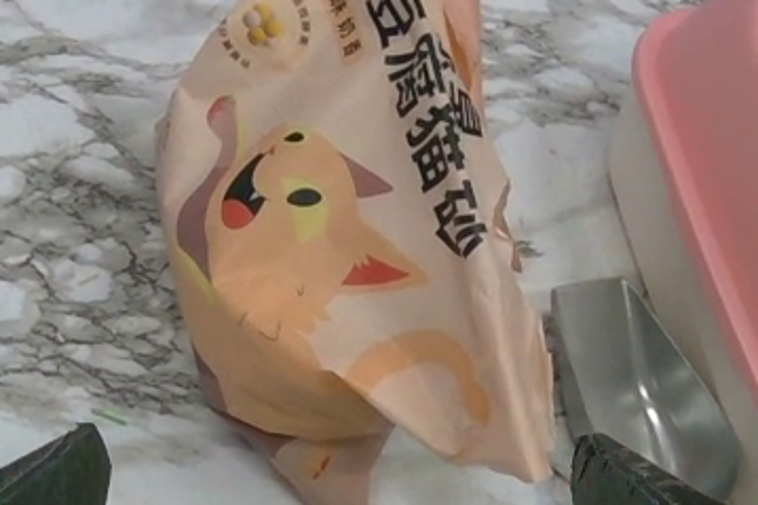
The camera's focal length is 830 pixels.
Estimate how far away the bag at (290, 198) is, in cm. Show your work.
Physical size ≈ 14.3 cm
Opposite edges: (164, 221), (499, 161)
Size in pixels = √((499 − 164)² + (221 − 161)²) = 340 px
Depth = focal length × physical size ÷ size in pixels = 830 × 14.3 ÷ 340 = 34.9 cm
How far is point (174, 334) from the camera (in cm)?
41.1
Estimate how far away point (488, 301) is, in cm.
29.2
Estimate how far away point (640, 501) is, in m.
0.113
